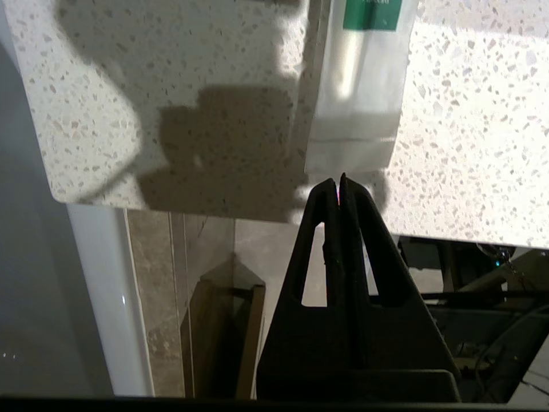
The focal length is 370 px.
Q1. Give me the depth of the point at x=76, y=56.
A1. About 19.8 centimetres.

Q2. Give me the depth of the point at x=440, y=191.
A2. About 21.8 centimetres.

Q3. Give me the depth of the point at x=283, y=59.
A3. About 19.0 centimetres.

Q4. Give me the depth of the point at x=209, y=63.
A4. About 19.4 centimetres.

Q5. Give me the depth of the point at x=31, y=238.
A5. About 101.2 centimetres.

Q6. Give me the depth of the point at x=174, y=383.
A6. About 75.7 centimetres.

